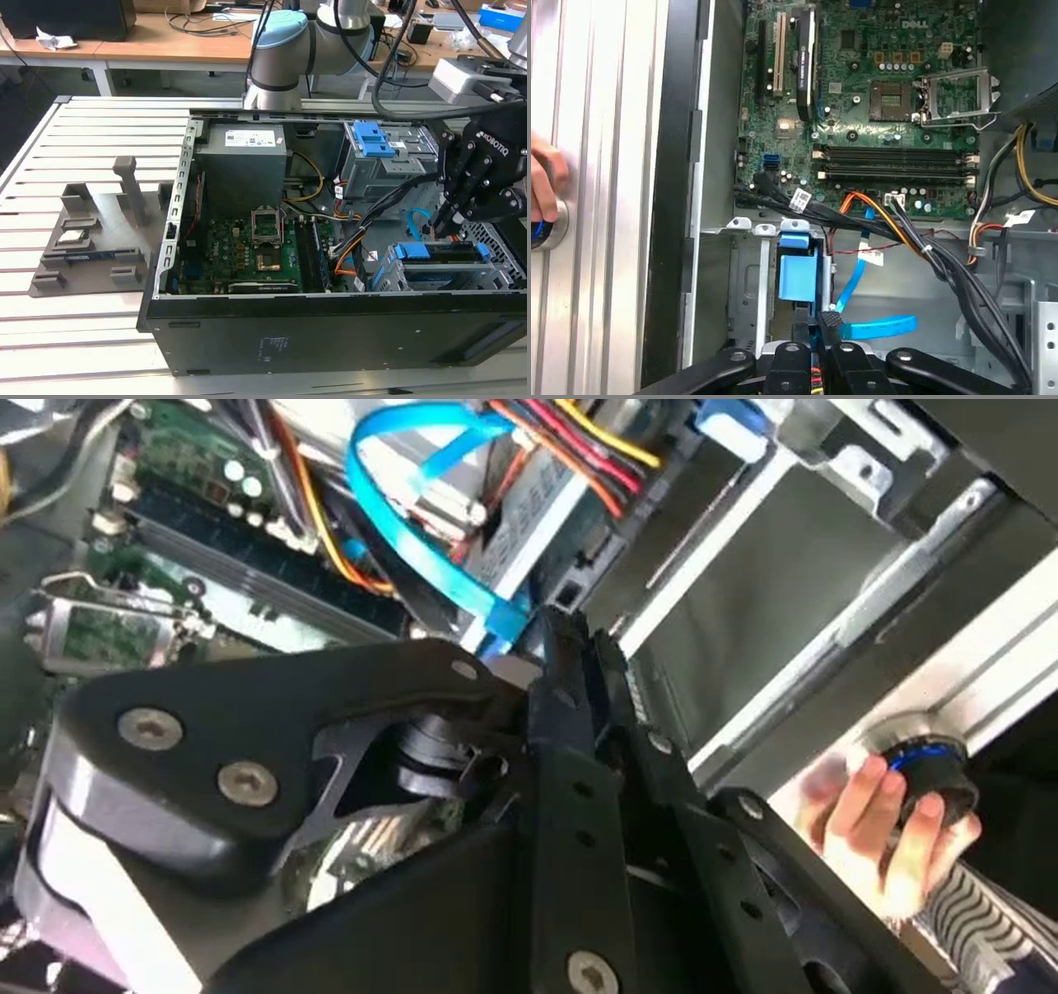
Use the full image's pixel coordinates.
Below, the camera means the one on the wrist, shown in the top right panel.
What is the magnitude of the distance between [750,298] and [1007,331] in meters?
0.231

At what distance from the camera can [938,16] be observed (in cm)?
33.8

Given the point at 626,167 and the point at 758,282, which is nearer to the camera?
the point at 758,282

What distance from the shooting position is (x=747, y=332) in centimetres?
34.6

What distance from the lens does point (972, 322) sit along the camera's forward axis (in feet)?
0.728

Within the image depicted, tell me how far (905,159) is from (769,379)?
27.9cm

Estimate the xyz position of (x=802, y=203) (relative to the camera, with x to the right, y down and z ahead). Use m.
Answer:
(0.008, 0.001, 0.267)

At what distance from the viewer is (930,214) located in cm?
32.9

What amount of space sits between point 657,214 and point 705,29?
114 millimetres

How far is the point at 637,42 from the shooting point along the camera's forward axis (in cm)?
39.1

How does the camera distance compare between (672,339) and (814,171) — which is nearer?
(672,339)

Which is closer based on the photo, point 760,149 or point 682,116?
point 682,116

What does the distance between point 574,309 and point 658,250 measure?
0.917 feet

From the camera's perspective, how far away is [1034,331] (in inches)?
7.07

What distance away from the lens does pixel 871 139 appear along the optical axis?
1.104 feet

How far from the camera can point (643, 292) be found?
36.9 cm

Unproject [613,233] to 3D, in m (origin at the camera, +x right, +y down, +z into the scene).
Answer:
(-0.208, 0.037, 0.378)
